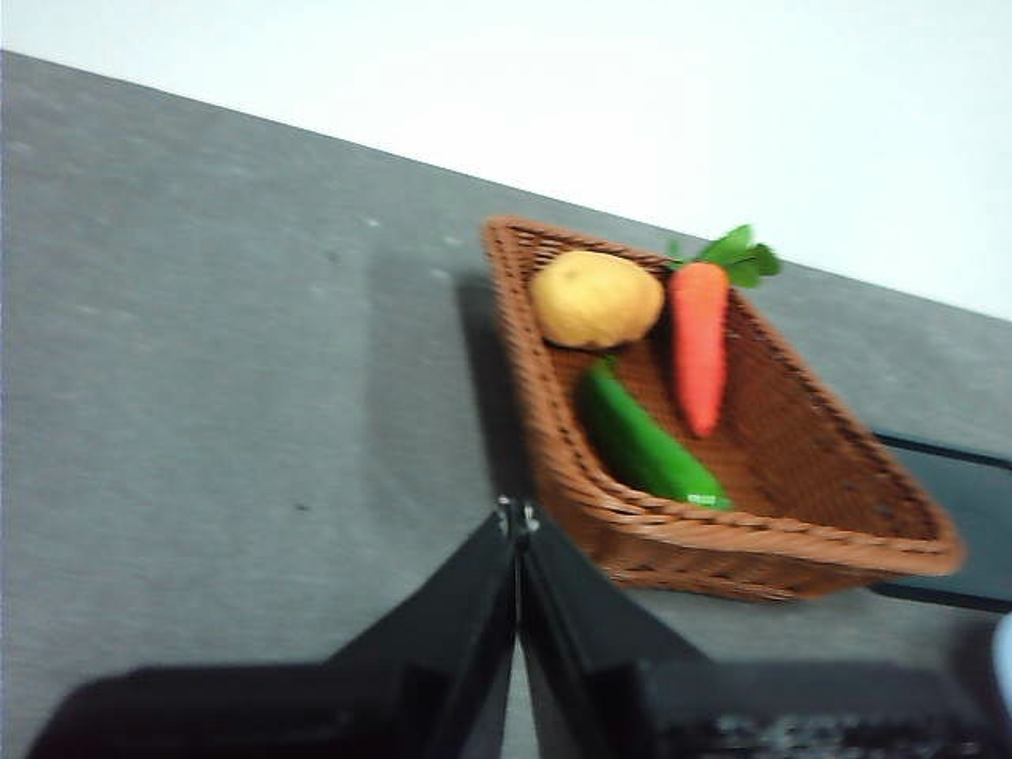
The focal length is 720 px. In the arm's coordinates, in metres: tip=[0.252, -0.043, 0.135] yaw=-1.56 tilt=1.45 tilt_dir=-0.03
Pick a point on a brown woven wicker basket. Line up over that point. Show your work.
Brown woven wicker basket: at (823, 546)
Spot straight below the gripper: below the image
Error right in the image ≈ 0.146 m
Error up in the image ≈ 0.113 m
Image right, in the arm's axes = (cos(yaw), sin(yaw)) = (cos(-1.56), sin(-1.56)) = (0.011, -1.000)
Image up, in the arm's axes = (-sin(yaw), cos(yaw)) = (1.000, 0.011)
Move = error right × image right + error up × image up = 0.146 × (0.011, -1.000) + 0.113 × (1.000, 0.011) = (0.115, -0.145) m
Goal = tip + move = (0.252, -0.043) + (0.115, -0.145) = (0.367, -0.188) m
Distance to move = √(0.115² + (-0.145)²) = 0.185 m
Lined up before the move (within 0.02 m)? 0.185 ≥ 0.02, so no
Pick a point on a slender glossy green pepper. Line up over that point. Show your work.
Slender glossy green pepper: at (647, 445)
Spot straight below the gripper: below the image
Error right in the image ≈ 0.093 m
Error up in the image ≈ 0.187 m
Image right, in the arm's axes = (cos(yaw), sin(yaw)) = (cos(-1.56), sin(-1.56)) = (0.011, -1.000)
Image up, in the arm's axes = (-sin(yaw), cos(yaw)) = (1.000, 0.011)
Move = error right × image right + error up × image up = 0.093 × (0.011, -1.000) + 0.187 × (1.000, 0.011) = (0.188, -0.091) m
Goal = tip + move = (0.252, -0.043) + (0.188, -0.091) = (0.440, -0.134) m
Distance to move = √(0.188² + (-0.091)²) = 0.209 m
Lined up before the move (within 0.02 m)? 0.209 ≥ 0.02, so no
